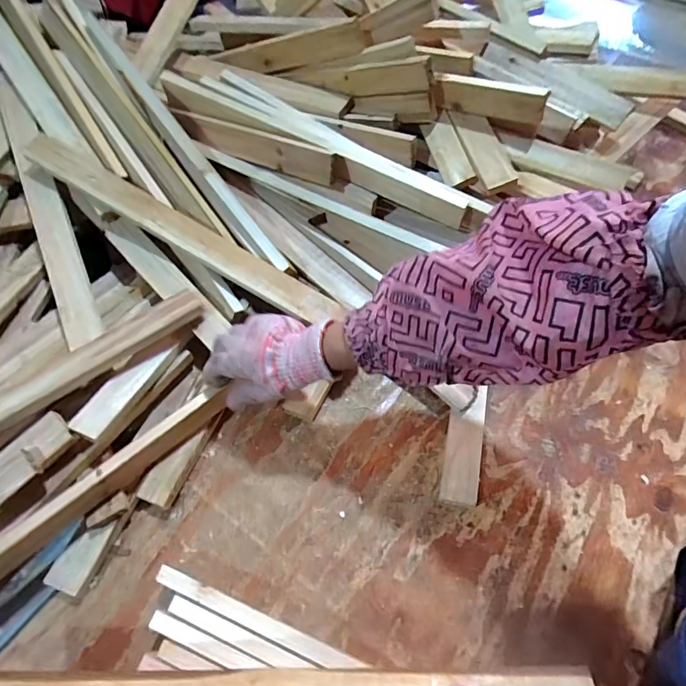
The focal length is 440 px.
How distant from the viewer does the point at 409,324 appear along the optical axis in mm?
362

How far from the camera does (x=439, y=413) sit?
54.8cm

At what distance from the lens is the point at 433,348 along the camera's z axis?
35.9cm

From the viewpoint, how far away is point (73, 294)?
0.531 m

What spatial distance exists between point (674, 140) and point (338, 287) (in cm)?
72.8

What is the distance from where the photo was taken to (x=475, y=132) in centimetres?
58.9

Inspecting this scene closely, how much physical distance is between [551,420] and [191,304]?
0.461 metres

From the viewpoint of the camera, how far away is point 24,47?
0.656 metres

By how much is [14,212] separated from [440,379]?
0.642 meters

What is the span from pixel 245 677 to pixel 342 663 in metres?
0.094

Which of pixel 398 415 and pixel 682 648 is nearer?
pixel 682 648

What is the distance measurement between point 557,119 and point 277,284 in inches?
19.19

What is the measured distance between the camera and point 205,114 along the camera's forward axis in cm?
65.5

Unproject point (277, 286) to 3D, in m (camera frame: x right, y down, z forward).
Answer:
(-0.080, -0.069, 0.534)

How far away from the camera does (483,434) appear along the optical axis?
1.729ft

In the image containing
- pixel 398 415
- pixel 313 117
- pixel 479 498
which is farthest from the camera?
pixel 313 117

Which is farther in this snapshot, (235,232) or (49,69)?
(49,69)

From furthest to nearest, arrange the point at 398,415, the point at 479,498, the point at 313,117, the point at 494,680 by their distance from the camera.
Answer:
the point at 313,117 → the point at 398,415 → the point at 479,498 → the point at 494,680

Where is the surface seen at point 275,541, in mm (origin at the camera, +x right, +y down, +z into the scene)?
(-73, 215, 477)

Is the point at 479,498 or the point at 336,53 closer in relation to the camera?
the point at 479,498

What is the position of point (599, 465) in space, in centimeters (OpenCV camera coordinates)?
(30.0, 14.3, 51.2)

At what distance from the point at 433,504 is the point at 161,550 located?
0.302 m

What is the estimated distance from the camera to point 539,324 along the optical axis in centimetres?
30.0
